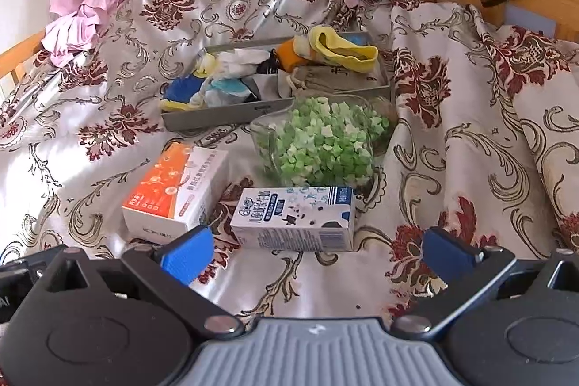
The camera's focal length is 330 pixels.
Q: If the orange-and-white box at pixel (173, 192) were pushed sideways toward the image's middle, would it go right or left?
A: right
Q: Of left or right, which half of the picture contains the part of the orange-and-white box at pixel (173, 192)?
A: left
